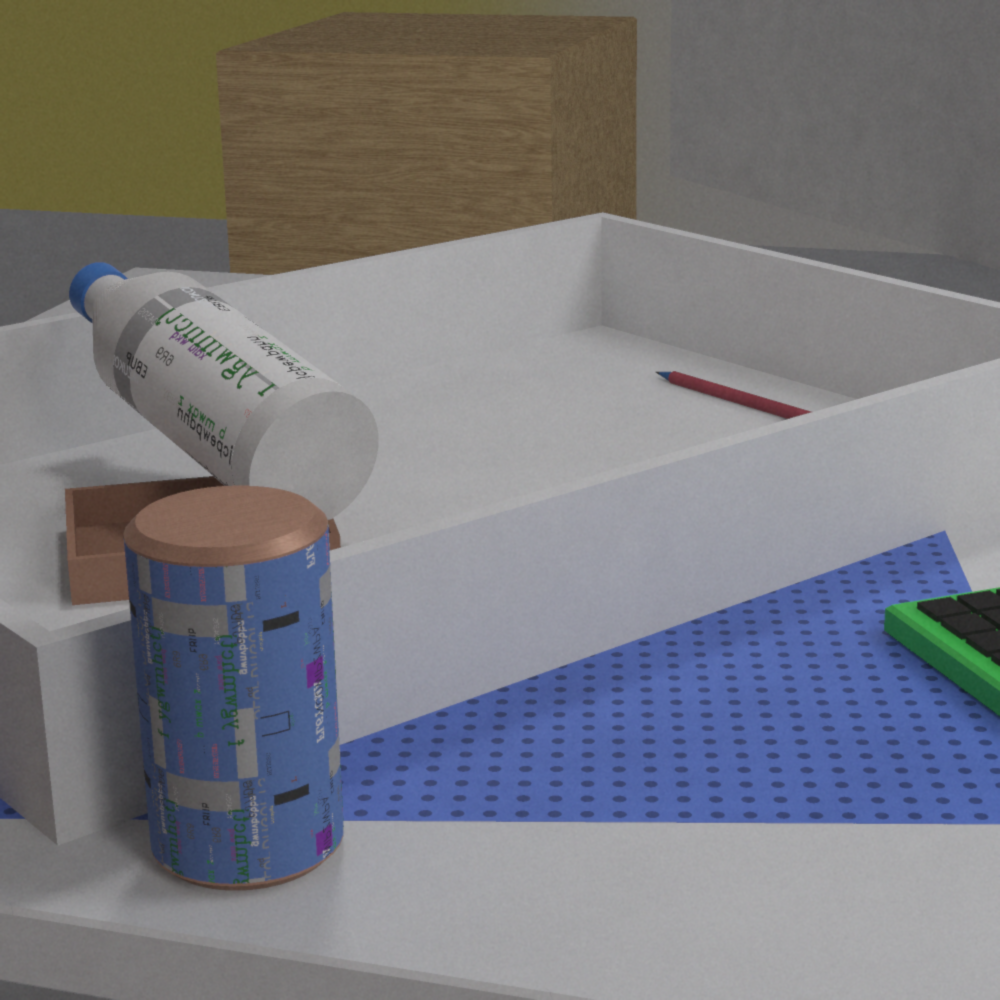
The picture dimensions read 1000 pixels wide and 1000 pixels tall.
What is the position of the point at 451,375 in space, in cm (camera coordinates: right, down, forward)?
(-2.9, -7.5, 123.6)

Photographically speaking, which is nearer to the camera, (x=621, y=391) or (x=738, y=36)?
(x=621, y=391)

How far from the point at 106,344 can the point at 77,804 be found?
13.15 inches

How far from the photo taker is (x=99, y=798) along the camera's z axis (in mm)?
715

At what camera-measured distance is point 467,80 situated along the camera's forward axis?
291.5cm

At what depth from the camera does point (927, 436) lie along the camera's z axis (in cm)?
95.3

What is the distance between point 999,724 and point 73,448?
552 mm

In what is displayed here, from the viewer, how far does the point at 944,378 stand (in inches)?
37.72

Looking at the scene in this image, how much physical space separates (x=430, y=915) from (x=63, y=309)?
0.852 metres

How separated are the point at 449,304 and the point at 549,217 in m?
1.717

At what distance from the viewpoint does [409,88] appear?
2.945 m

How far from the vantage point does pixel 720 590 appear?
890mm

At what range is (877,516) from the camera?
37.20 inches

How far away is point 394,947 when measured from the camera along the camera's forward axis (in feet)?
2.110

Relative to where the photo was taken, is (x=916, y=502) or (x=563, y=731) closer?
(x=563, y=731)

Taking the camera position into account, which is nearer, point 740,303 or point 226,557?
point 226,557

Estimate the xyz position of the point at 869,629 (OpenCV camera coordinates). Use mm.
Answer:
(157, 55, 870)
